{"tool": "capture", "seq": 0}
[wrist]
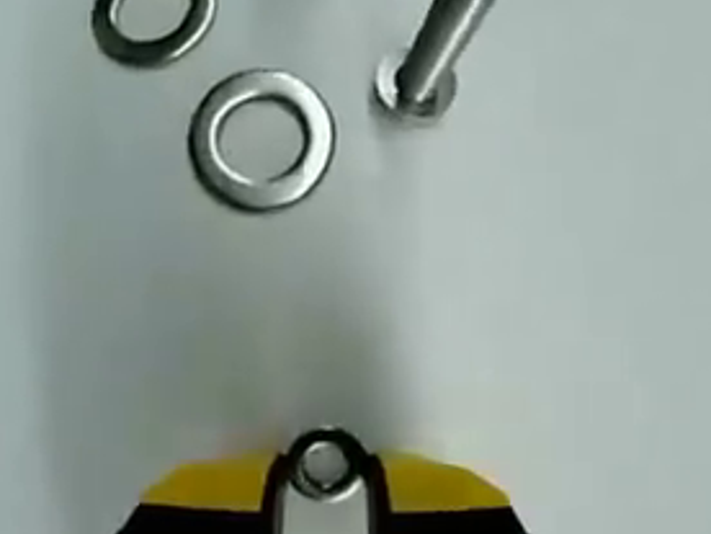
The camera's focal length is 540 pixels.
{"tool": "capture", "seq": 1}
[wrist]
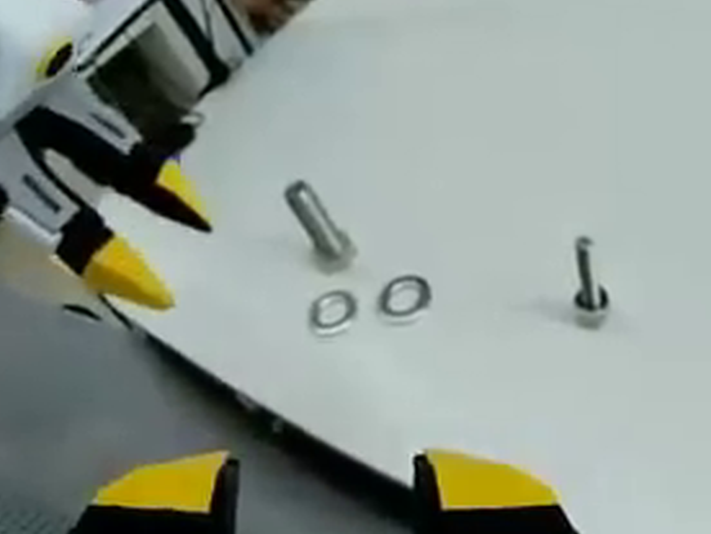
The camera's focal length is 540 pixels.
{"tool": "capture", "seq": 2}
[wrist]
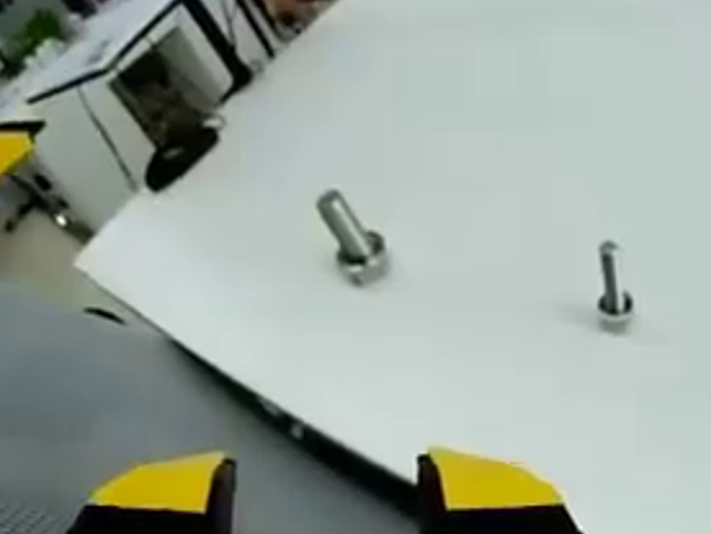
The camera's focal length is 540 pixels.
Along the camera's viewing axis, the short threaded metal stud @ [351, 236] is 378 millimetres out.
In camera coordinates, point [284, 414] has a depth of 337 millimetres.
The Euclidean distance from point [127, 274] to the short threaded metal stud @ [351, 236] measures 290 millimetres.
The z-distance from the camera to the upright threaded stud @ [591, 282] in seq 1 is 261 millimetres.
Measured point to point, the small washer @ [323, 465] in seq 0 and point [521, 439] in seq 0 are 53 millimetres apart.
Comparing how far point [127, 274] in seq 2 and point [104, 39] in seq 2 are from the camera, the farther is point [104, 39] in seq 2.
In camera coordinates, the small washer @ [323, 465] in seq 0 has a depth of 130 millimetres.
